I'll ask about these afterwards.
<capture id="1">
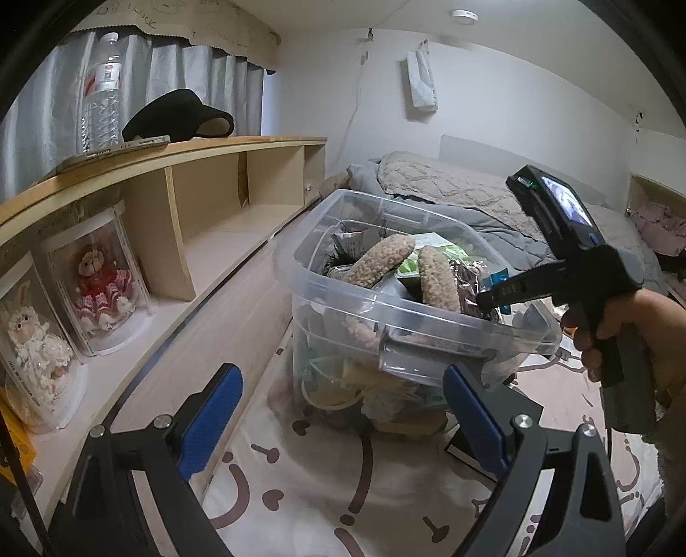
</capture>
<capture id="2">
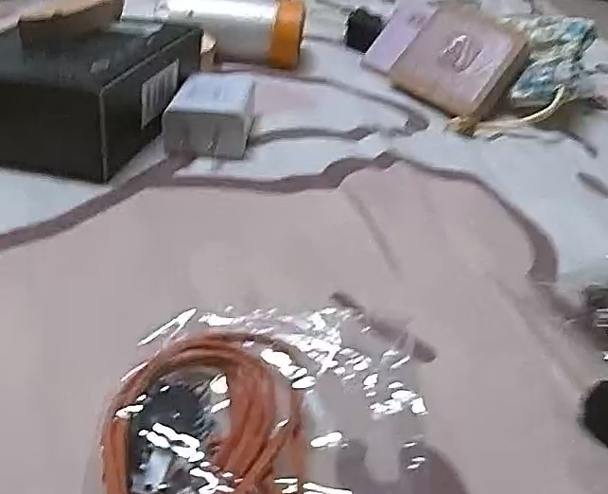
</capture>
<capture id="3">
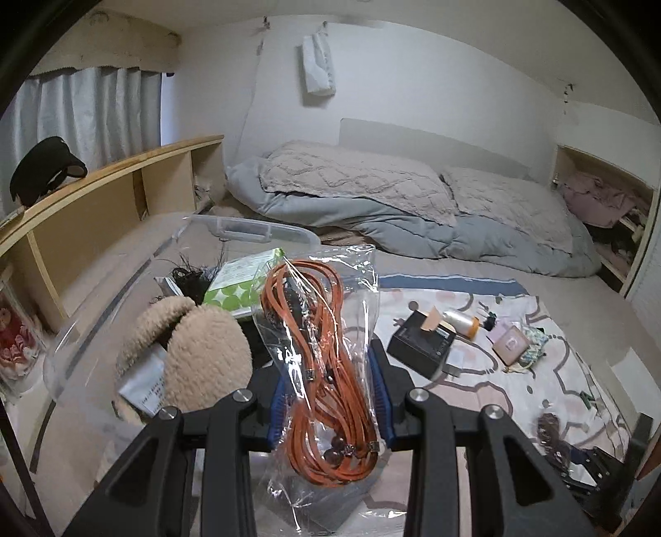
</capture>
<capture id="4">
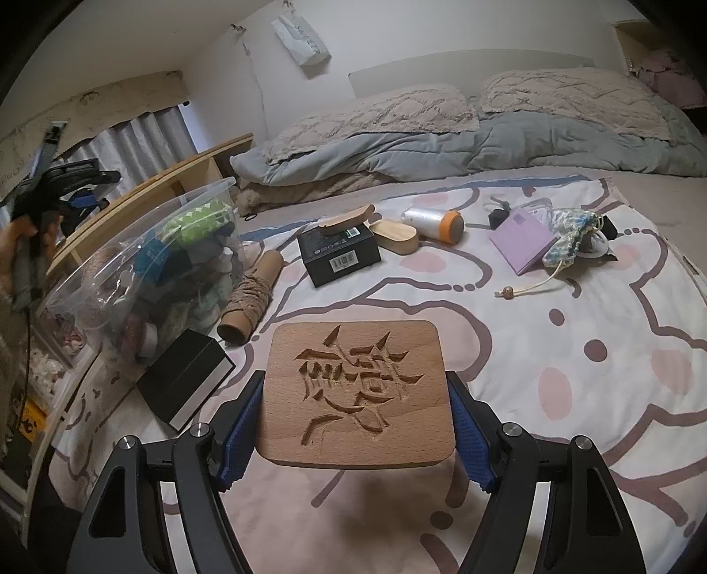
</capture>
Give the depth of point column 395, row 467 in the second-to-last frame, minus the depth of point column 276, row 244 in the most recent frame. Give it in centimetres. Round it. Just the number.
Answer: -26
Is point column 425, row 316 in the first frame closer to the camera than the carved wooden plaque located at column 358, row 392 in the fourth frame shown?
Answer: no
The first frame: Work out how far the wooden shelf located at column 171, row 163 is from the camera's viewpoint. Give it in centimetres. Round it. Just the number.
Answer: 31
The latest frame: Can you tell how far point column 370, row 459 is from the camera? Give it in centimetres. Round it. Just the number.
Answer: 9
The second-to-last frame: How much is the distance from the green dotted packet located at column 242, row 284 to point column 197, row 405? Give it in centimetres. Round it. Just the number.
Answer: 17
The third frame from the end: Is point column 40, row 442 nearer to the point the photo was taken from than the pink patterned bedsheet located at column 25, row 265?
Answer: yes
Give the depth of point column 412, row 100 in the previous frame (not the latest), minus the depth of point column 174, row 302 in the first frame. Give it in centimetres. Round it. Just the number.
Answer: 49
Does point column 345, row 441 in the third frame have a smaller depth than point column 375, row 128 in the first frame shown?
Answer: yes
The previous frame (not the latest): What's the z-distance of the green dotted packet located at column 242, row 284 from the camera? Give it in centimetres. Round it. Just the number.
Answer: 31
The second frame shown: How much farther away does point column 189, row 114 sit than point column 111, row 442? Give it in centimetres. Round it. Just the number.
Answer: 13
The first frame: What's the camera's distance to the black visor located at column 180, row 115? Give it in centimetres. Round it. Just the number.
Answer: 33
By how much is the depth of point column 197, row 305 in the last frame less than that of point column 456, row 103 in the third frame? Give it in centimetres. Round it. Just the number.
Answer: 51
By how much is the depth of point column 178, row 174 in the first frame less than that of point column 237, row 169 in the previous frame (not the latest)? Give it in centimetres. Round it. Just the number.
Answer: 10
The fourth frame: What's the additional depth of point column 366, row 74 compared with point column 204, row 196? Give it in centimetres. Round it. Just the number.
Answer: 49
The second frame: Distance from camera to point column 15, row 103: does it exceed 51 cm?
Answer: no
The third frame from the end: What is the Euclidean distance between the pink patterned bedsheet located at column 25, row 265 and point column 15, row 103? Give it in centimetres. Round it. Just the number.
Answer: 8
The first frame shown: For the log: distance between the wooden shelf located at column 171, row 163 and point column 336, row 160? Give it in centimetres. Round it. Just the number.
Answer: 104
